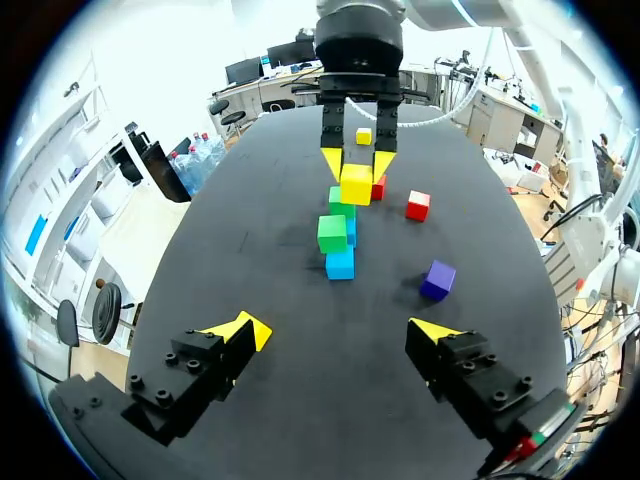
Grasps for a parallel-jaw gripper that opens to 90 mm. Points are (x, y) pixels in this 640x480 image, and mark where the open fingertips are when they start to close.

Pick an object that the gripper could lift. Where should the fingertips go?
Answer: [[400, 205], [433, 215]]

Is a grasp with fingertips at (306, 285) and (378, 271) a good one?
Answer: No

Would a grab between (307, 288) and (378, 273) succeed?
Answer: No

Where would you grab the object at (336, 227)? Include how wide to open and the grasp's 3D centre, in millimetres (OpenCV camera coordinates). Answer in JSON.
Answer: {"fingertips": [[312, 250], [362, 248]], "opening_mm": 58, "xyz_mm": [9, 6, 240]}

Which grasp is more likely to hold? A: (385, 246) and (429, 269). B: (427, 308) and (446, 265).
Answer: B

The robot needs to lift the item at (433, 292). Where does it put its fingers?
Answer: [[416, 275], [453, 293]]

